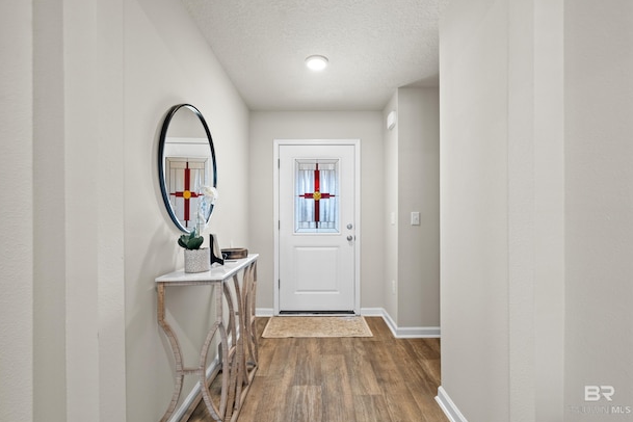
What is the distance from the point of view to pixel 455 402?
75.7 inches

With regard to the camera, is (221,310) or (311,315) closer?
(221,310)

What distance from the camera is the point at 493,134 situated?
58.3 inches

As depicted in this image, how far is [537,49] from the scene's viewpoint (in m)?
1.10

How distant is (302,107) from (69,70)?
3072mm

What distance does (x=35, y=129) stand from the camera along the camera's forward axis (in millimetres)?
1008

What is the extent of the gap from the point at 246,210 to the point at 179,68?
2.07 metres

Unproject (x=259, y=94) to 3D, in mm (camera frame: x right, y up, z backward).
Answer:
(-587, 1206, -3579)

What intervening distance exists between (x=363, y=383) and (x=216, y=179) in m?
1.81

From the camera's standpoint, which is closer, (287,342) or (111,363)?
(111,363)

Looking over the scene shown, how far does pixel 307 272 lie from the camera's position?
4107mm

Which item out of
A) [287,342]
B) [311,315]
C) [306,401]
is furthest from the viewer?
[311,315]

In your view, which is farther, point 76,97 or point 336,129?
point 336,129

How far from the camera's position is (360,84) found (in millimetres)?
3321

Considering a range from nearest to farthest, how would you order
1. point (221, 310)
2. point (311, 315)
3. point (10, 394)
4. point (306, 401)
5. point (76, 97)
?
point (10, 394)
point (76, 97)
point (221, 310)
point (306, 401)
point (311, 315)

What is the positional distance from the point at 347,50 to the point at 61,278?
7.74ft

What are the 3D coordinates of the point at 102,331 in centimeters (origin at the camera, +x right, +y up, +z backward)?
(-70, -39, -115)

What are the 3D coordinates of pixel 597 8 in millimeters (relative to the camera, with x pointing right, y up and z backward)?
(801, 577, -975)

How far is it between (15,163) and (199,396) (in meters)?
1.82

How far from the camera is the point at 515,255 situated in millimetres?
1256

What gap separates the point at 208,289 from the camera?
248 centimetres

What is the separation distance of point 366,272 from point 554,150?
10.2ft

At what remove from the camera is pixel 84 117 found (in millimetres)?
1117
